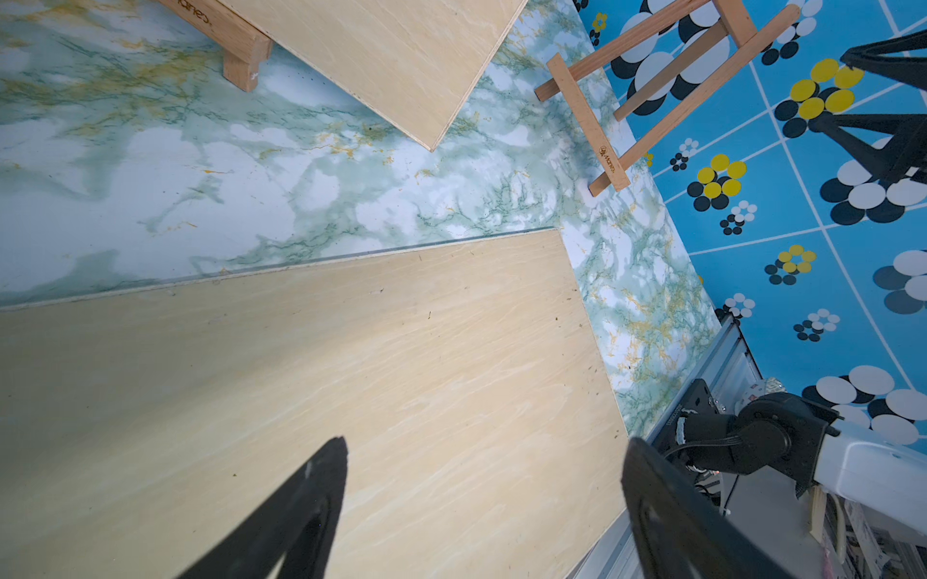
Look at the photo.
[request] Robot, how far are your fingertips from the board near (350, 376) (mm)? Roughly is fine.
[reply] 175
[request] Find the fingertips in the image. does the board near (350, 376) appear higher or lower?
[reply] higher
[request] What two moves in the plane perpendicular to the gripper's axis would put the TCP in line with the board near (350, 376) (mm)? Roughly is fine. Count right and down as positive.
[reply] (-95, 84)
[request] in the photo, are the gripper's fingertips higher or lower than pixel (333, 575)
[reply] higher
